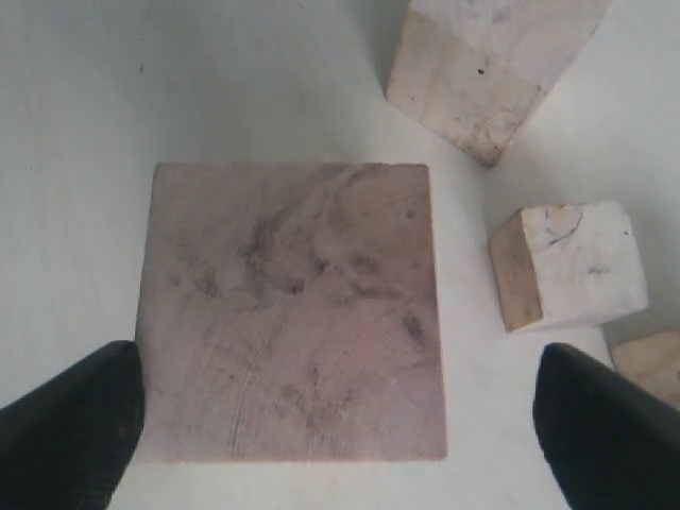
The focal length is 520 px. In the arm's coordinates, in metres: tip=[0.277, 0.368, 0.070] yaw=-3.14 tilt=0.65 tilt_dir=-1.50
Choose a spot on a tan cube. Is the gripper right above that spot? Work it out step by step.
Tan cube: pixel (648, 361)
Spot straight below the gripper: (342, 381)
Error right in the picture ≈ 0.117 m
Error up in the picture ≈ 0.010 m
Picture right, in the arm's axes = (cos(yaw), sin(yaw)) = (cos(-3.14), sin(-3.14)) = (-1.000, -0.002)
Picture up, in the arm's axes = (-sin(yaw), cos(yaw)) = (0.002, -1.000)
Move = error right × picture right + error up × picture up = 0.117 × (-1.000, -0.002) + 0.010 × (0.002, -1.000) = (-0.117, -0.010) m
Target = tip + move = (0.277, 0.368) + (-0.117, -0.010) = (0.160, 0.358) m
Length of the move = √((-0.117)² + (-0.010)²) = 0.117 m
Lined up (within 0.02 m)? 0.117 ≥ 0.02, so no
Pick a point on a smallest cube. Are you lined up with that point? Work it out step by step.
Smallest cube: pixel (567, 265)
Spot straight below the gripper: (342, 381)
Error right in the picture ≈ 0.078 m
Error up in the picture ≈ 0.041 m
Picture right, in the arm's axes = (cos(yaw), sin(yaw)) = (cos(-3.14), sin(-3.14)) = (-1.000, -0.002)
Picture up, in the arm's axes = (-sin(yaw), cos(yaw)) = (0.002, -1.000)
Move = error right × picture right + error up × picture up = 0.078 × (-1.000, -0.002) + 0.041 × (0.002, -1.000) = (-0.078, -0.041) m
Target = tip + move = (0.277, 0.368) + (-0.078, -0.041) = (0.199, 0.327) m
Length of the move = √((-0.078)² + (-0.041)²) = 0.088 m
Lined up (within 0.02 m)? 0.088 ≥ 0.02, so no
